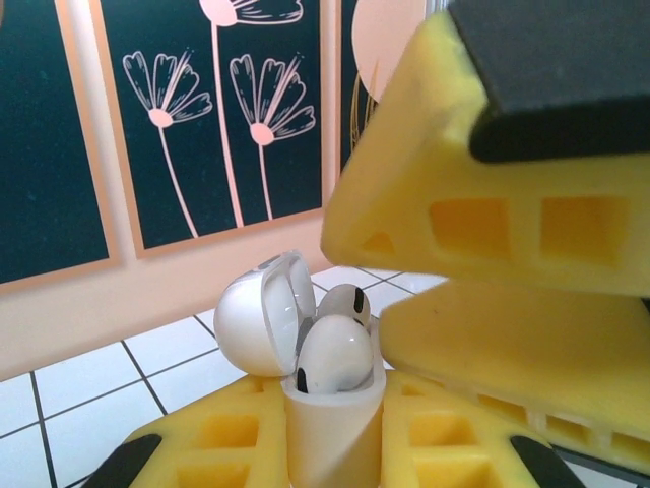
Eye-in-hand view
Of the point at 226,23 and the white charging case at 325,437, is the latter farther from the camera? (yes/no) no
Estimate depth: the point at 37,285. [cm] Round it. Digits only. 46
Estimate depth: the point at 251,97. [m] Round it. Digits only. 0.57
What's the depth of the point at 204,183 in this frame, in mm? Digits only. 561
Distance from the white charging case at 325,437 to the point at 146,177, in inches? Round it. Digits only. 20
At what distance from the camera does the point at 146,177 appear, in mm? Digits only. 508
